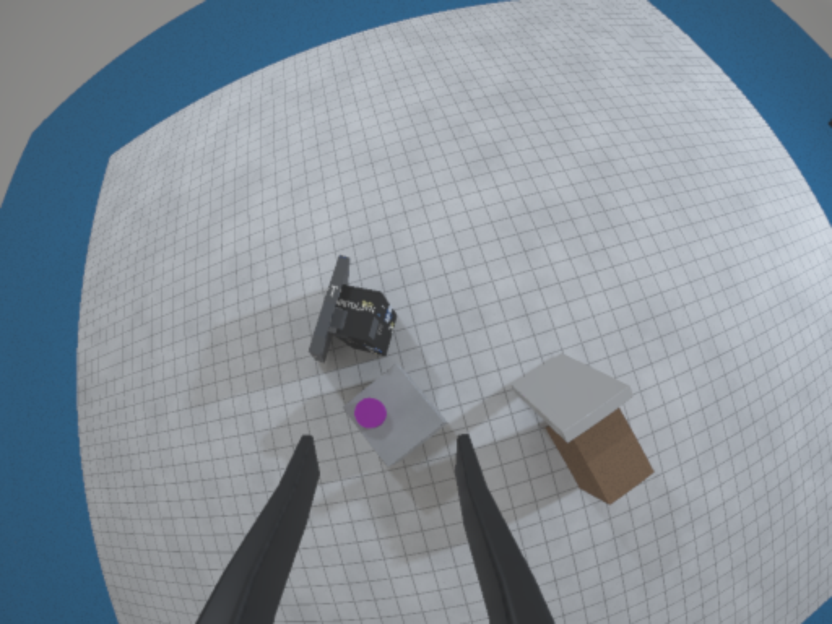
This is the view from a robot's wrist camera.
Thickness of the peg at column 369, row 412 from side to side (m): 0.026
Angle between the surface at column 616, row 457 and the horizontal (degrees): 0
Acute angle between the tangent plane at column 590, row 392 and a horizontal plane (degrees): 63
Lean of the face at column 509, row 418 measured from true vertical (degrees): 90
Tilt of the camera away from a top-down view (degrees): 19
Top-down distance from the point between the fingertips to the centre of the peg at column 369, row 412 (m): 0.056
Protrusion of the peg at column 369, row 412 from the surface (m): 0.009
